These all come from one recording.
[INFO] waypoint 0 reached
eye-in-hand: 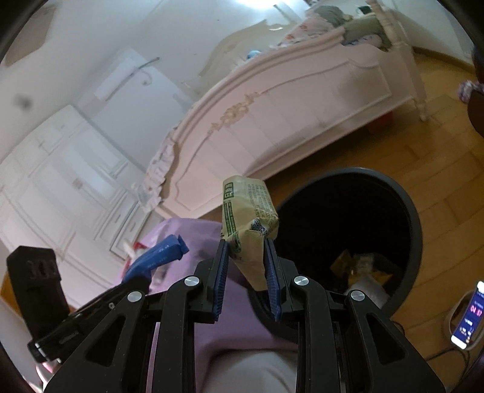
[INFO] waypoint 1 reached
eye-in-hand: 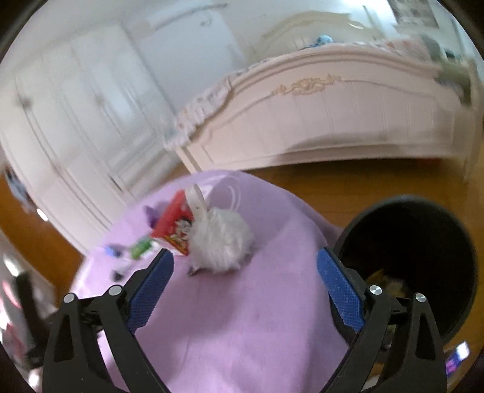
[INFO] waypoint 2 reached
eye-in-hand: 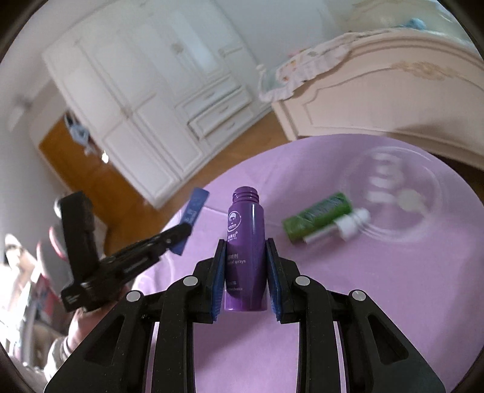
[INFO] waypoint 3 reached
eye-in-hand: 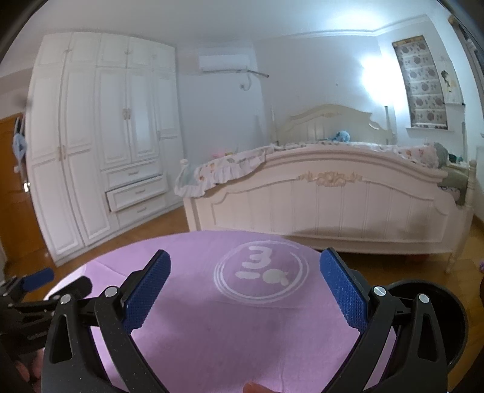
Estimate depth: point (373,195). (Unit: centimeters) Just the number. 76.2
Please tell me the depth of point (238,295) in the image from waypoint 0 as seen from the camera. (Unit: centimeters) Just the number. 25.6
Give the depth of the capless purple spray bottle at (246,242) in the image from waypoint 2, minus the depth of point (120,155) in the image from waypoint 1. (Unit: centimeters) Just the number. -173.4
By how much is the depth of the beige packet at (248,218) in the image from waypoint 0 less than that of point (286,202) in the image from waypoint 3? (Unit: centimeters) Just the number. 85.4
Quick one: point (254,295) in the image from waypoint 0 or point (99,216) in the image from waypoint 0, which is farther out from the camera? point (99,216) in the image from waypoint 0
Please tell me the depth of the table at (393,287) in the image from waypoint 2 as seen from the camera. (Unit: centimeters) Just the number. 11.8
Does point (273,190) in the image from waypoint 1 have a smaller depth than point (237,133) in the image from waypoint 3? yes
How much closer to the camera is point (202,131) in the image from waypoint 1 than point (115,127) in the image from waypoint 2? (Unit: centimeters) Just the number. 38.2
